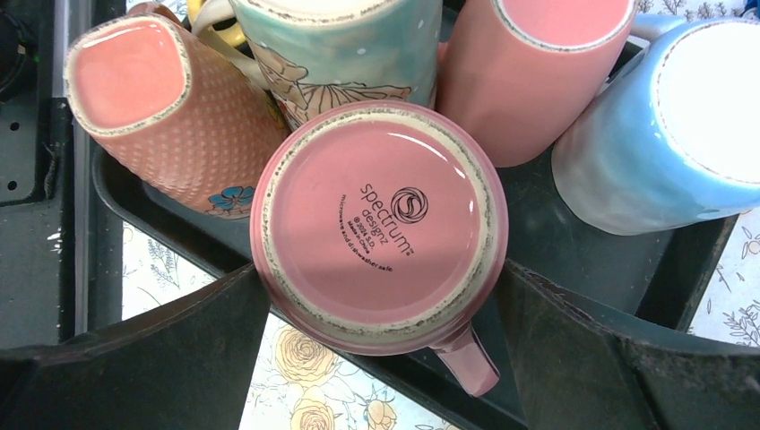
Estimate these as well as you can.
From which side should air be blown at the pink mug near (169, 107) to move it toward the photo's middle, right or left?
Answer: left
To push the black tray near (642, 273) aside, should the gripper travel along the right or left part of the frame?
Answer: right
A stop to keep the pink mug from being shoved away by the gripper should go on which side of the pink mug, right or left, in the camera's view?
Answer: left
